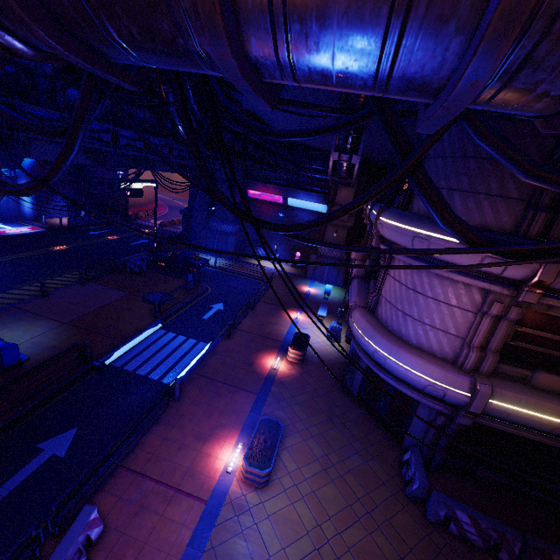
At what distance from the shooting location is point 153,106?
7.34 metres

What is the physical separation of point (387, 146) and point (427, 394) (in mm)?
14444

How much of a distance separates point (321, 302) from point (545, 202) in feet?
54.0

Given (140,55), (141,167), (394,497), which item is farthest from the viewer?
(141,167)

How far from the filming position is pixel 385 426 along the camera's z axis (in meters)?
12.7

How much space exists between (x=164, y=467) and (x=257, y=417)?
13.0ft

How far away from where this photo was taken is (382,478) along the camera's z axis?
10516 mm

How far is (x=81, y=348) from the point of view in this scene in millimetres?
14172

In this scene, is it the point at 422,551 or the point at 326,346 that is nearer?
the point at 422,551

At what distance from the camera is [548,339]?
9.30 meters

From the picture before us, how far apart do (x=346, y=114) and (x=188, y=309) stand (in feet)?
61.9

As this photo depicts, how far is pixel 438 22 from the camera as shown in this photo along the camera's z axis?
155cm

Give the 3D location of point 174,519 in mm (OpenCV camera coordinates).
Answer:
(-3080, 6991, 8180)

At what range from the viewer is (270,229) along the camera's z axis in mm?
3436

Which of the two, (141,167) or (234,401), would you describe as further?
(141,167)

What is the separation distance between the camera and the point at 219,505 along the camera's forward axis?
28.6ft

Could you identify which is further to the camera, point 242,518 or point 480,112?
point 242,518

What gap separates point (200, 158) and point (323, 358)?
15490 millimetres

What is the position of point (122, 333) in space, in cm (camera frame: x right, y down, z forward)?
(-891, 305, 1589)

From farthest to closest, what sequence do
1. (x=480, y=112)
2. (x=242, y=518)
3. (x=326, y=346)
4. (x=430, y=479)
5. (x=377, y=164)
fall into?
(x=377, y=164) > (x=326, y=346) > (x=430, y=479) > (x=242, y=518) > (x=480, y=112)

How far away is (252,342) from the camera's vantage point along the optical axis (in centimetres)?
1736

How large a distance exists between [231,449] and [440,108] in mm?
11824

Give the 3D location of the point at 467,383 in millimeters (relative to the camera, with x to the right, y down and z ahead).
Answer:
(6195, 3422, 9242)
